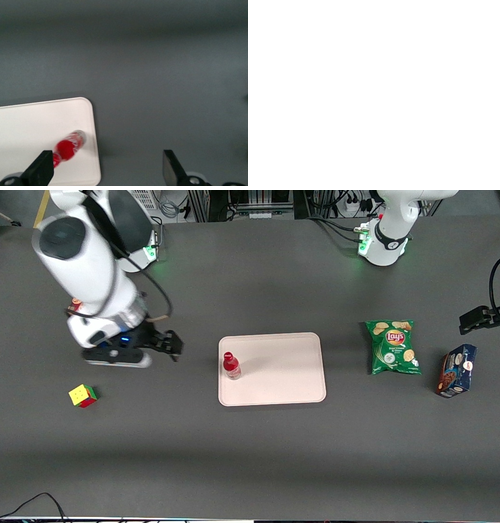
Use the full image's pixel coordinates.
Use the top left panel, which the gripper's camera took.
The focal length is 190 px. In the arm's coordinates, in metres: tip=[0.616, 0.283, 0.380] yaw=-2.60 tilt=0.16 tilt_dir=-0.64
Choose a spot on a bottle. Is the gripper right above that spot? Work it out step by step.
Bottle: pixel (69, 147)
Where the gripper would land: (123, 109)
Error right in the picture ~ -0.120 m
Error up in the picture ~ -0.072 m
Picture right, in the arm's axes = (cos(yaw), sin(yaw)) = (cos(-2.60), sin(-2.60)) = (-0.857, -0.516)
Picture up, in the arm's axes = (-sin(yaw), cos(yaw)) = (0.516, -0.857)
Move = error right * picture right + error up * picture up = -0.120 * (-0.857, -0.516) + (-0.072) * (0.516, -0.857) = (0.066, 0.124) m
New position = tip + move = (0.616, 0.283) + (0.066, 0.124) = (0.682, 0.407) m
Length of the move = sqrt(0.066**2 + 0.124**2) = 0.140 m
Lined up (within 0.02 m)? 0.140 >= 0.02, so no
